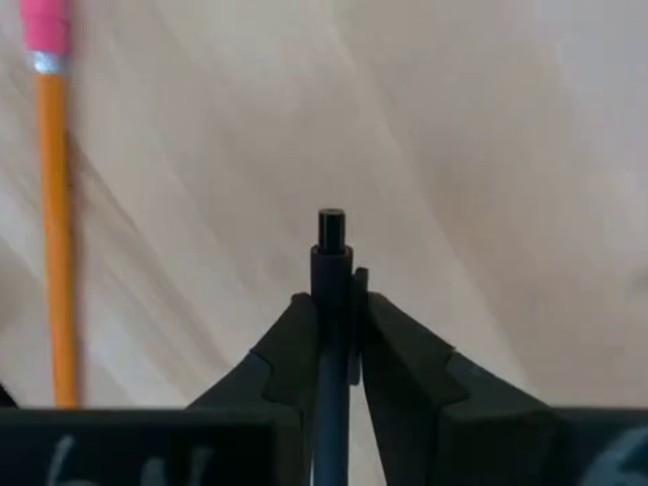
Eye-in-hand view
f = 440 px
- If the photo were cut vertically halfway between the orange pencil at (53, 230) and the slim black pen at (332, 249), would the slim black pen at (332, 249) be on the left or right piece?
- Right.
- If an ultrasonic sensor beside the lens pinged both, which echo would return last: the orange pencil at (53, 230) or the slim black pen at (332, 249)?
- The orange pencil.
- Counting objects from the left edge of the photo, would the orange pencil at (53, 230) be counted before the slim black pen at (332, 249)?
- Yes.
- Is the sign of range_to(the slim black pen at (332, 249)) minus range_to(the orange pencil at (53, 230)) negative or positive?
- Negative.
